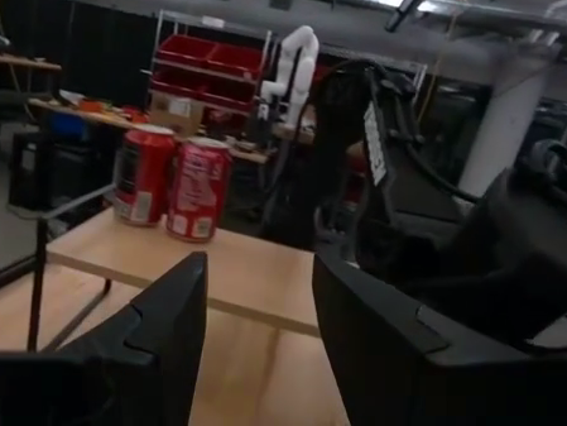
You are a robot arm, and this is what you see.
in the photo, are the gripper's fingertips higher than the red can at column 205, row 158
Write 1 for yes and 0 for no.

0

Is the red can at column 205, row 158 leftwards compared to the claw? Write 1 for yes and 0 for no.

1

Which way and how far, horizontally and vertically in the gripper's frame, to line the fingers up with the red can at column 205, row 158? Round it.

4 centimetres left / 6 centimetres down

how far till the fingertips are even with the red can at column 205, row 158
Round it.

37 centimetres

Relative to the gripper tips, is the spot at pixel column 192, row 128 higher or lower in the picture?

higher

